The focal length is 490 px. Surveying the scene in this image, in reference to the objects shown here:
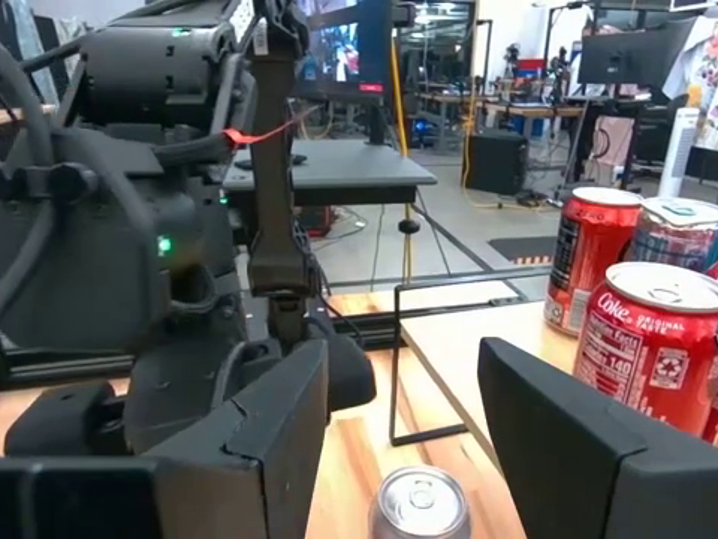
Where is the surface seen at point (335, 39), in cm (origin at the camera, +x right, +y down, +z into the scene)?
(-4.9, -49.1, 103.8)

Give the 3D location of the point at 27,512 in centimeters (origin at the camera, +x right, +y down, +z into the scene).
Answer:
(-2.5, 1.8, 3.6)

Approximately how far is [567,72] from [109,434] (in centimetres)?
501.6

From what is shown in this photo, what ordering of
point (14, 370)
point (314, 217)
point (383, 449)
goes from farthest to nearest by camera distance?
point (314, 217)
point (14, 370)
point (383, 449)

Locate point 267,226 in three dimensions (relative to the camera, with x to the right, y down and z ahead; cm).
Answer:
(-10.4, -4.8, 55.0)

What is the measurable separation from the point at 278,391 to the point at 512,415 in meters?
0.042

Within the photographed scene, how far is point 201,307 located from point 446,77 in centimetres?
545.8

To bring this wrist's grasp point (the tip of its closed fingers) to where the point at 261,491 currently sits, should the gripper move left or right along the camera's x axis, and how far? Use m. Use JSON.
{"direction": "left", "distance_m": 0.023}

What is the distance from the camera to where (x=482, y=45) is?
16.605ft

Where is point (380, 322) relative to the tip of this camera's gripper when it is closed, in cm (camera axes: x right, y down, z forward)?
(2.1, 5.9, 60.6)

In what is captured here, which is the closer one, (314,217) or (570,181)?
(314,217)

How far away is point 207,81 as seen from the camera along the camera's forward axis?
0.226 m

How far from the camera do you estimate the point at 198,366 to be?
0.720 ft

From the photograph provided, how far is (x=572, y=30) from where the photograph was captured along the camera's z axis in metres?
4.791

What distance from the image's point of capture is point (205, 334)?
0.234m

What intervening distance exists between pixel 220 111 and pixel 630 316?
0.694 ft

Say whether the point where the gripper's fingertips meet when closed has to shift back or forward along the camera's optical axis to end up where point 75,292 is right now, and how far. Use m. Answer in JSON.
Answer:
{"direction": "forward", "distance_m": 0.059}

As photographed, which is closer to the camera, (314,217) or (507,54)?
(314,217)

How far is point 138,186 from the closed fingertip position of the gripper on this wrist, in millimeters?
123

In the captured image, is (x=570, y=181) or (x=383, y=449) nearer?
(x=383, y=449)

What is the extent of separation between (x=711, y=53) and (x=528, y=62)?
1.690m

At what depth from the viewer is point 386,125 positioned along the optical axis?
134.2 cm

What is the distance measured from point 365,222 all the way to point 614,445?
3563 millimetres

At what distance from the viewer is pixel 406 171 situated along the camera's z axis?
108.7 cm

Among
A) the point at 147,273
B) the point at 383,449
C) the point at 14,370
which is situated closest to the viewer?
the point at 147,273

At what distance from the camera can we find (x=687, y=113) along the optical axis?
341.6cm

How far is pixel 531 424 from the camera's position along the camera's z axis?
0.261 feet
